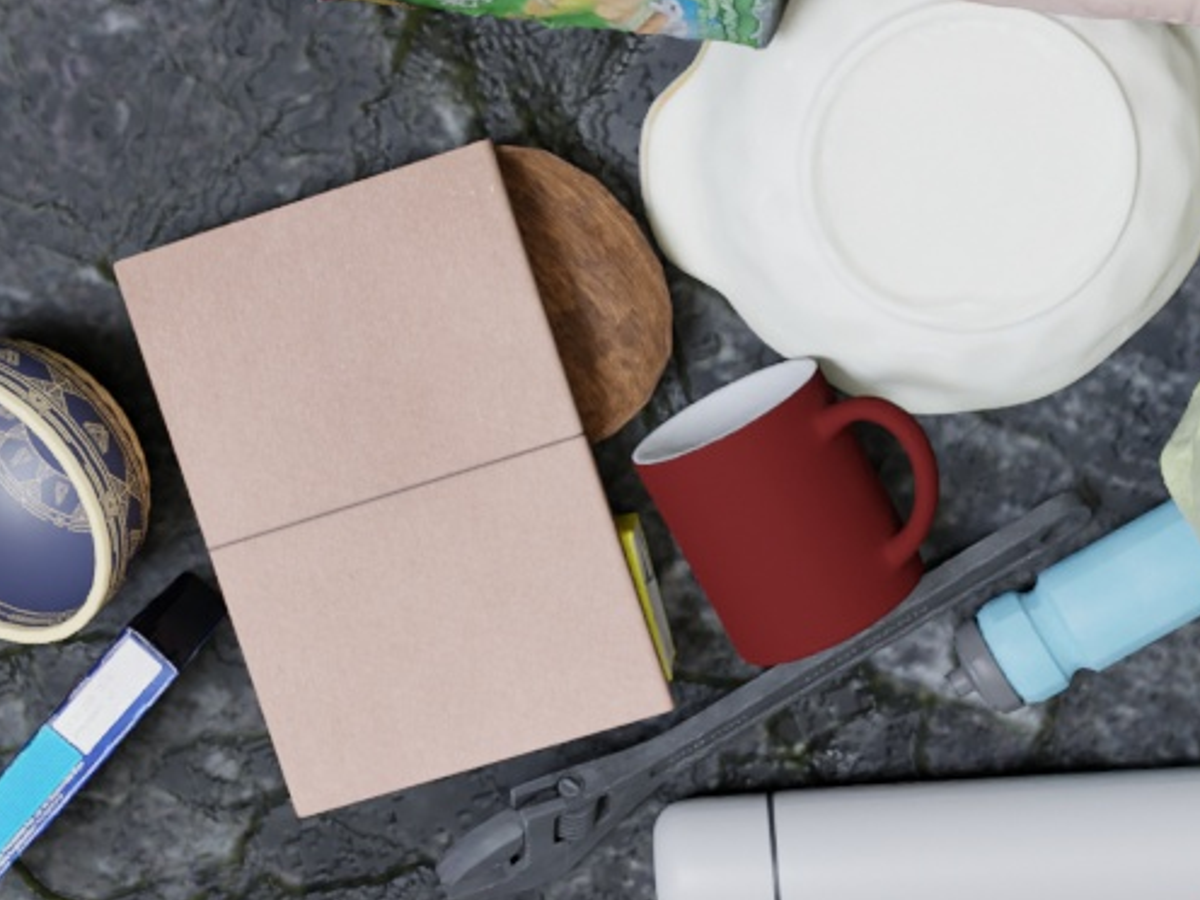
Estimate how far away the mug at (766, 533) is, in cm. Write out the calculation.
Edges: (737, 380), (874, 624)
Real span ≈ 9.7 cm
Apparent span = √((874 - 737)² + (624 - 380)²) = 280 px
Focal length ≈ 2220 px
Distance from the camera = focal length · real span / apparent span = 2220 · 9.7 / 280 = 76.9 cm
